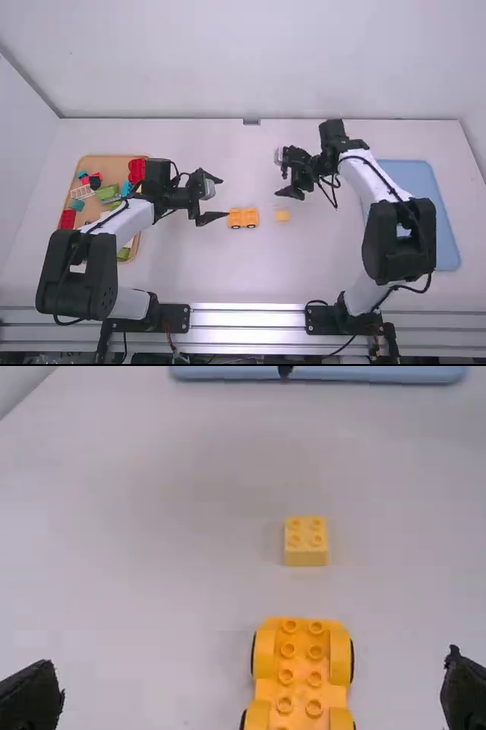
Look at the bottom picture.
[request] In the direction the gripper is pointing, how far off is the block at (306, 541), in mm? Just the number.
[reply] 195
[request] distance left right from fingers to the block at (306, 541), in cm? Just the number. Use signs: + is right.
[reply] +4.3
